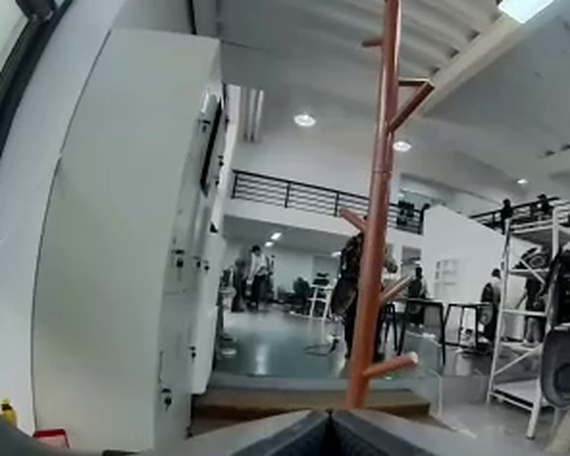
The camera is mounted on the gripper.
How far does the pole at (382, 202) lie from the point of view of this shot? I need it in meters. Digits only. 0.43
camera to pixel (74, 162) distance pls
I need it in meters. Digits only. 0.83
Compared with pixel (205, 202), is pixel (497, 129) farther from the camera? yes
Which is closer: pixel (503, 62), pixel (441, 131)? pixel (503, 62)
